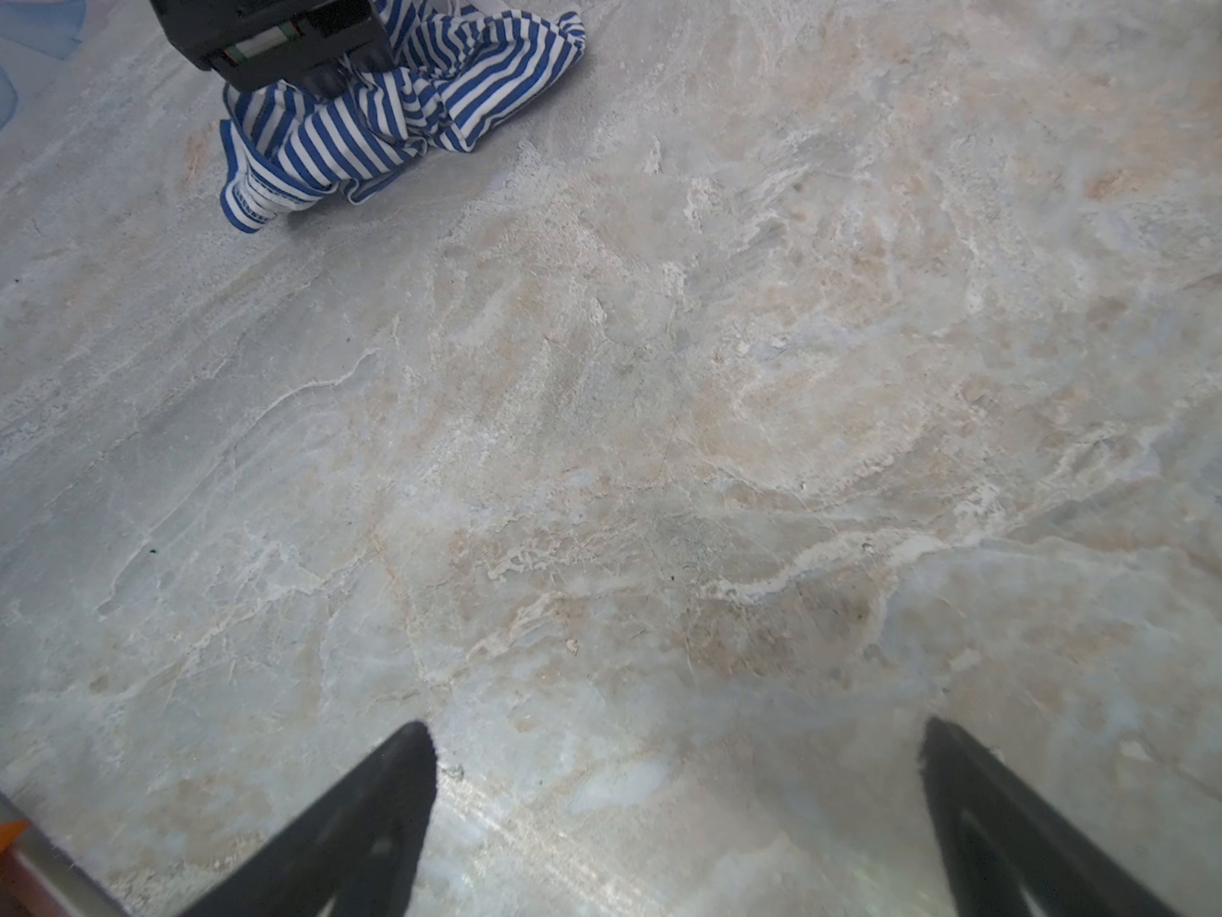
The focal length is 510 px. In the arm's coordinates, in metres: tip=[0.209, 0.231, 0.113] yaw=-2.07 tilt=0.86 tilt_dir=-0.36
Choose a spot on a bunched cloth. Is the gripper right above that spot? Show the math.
Bunched cloth: at (384, 120)
Where the gripper would land: (726, 712)
Error right in the image ≈ -0.172 m
Error up in the image ≈ 0.275 m
Image right, in the arm's axes = (cos(yaw), sin(yaw)) = (cos(-2.07), sin(-2.07)) = (-0.479, -0.878)
Image up, in the arm's axes = (-sin(yaw), cos(yaw)) = (0.878, -0.479)
Move = error right · image right + error up · image up = -0.172 · (-0.479, -0.878) + 0.275 · (0.878, -0.479) = (0.324, 0.019) m
New position = tip + move = (0.209, 0.231) + (0.324, 0.019) = (0.533, 0.250) m
Length of the move = √(0.324² + 0.019²) = 0.325 m
Lined up (within 0.02 m)? 0.325 ≥ 0.02, so no
